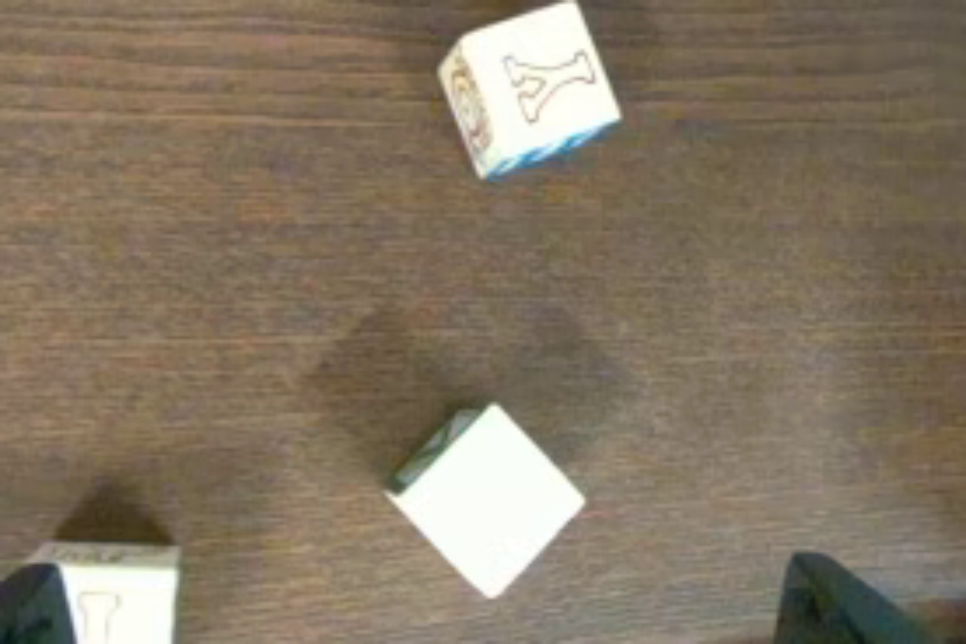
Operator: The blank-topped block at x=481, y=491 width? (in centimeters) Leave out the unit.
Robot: 3.4
